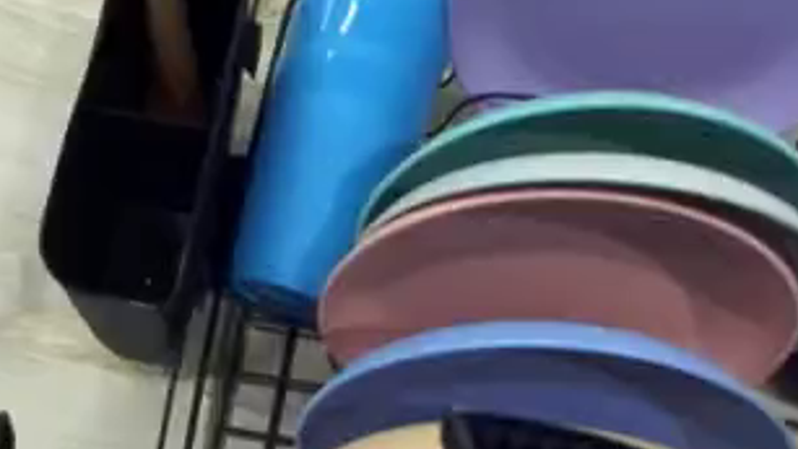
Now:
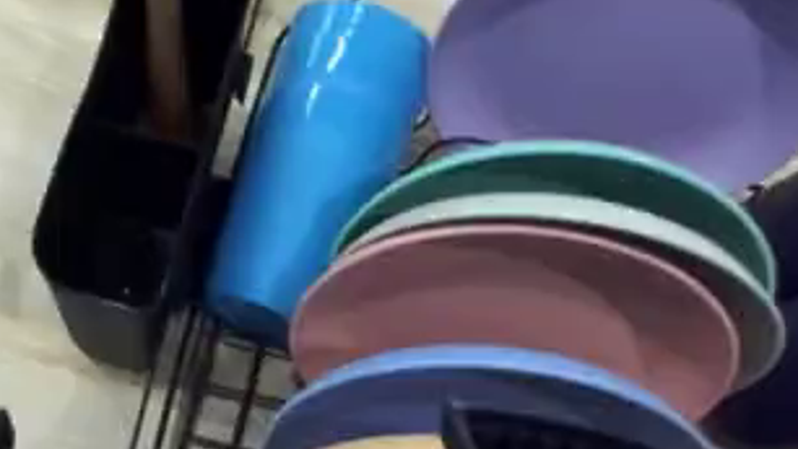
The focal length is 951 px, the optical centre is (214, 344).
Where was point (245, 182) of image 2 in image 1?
[263, 159]
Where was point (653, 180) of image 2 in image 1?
[698, 130]
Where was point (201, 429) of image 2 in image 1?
[235, 419]
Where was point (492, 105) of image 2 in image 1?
[522, 55]
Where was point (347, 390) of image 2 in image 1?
[381, 376]
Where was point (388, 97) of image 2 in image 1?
[408, 57]
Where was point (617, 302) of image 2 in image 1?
[666, 262]
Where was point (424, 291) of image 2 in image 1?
[458, 263]
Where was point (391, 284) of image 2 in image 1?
[421, 258]
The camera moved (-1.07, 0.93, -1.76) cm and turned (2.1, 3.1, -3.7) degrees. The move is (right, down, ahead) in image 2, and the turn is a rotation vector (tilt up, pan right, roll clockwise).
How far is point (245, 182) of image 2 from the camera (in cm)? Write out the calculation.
In image 1: (263, 159)
Lens distortion: small
Corrected for the turn = (263, 159) rotated by (-2.1, -3.1, 3.7) degrees = (222, 197)
Parallax in x = 222 - 245 = -23 px
Pixels from centre = 222 - 214 = 8 px
Depth = (focal length * move right - pixels from centre * move ahead) / parallax = (951 * (-1.07) - 8 * (-1.76)) / (-23) = (-1017.57 - (-14.08)) / (-23) = -1003.49 / (-23) = 43.6 cm
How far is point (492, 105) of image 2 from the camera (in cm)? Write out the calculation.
In image 1: (522, 55)
Lens distortion: small
Corrected for the turn = (522, 55) rotated by (-2.1, -3.1, 3.7) degrees = (480, 115)
Parallax in x = 480 - 492 = -12 px
Pixels from centre = 480 - 214 = 266 px
Depth = (focal length * move right - pixels from centre * move ahead) / parallax = (951 * (-1.07) - 266 * (-1.76)) / (-12) = (-1017.57 - (-468.16)) / (-12) = -549.41 / (-12) = 45.8 cm
